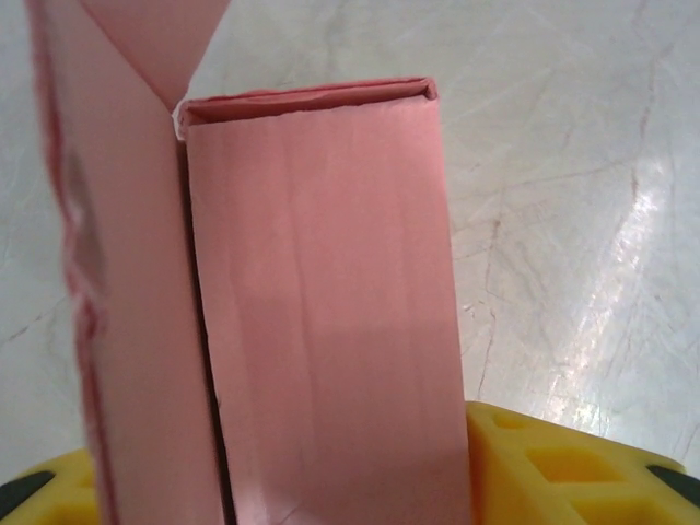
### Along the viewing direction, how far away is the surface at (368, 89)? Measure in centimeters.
Somewhere near 6.4 centimeters.

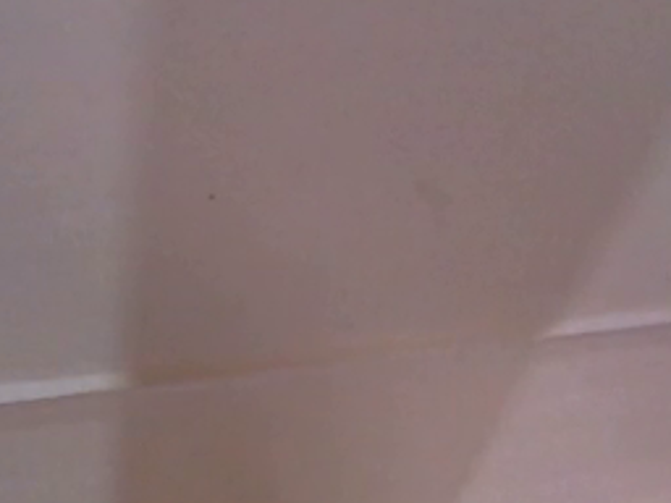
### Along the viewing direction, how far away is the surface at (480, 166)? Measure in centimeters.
Somewhere near 9.6 centimeters.

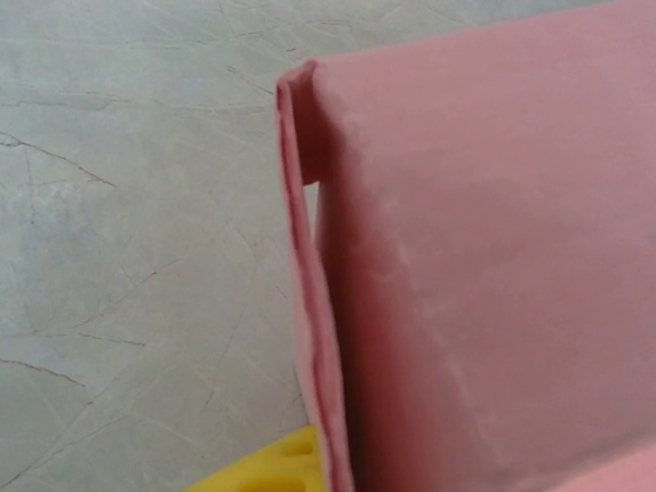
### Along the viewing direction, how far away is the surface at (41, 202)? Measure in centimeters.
Somewhere near 13.8 centimeters.

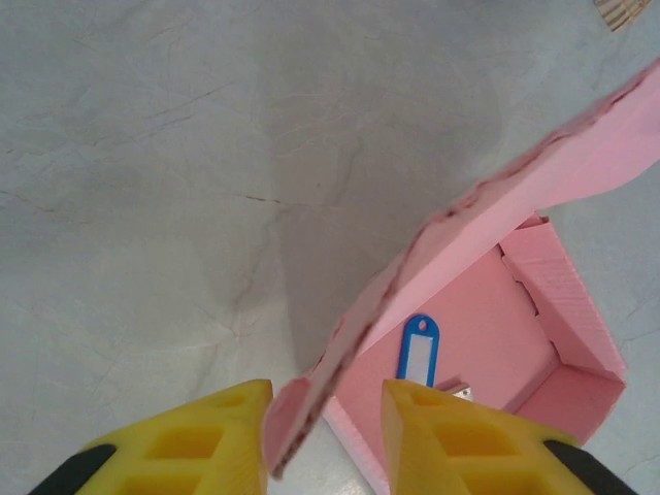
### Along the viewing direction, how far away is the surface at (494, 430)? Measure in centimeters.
Somewhere near 6.8 centimeters.

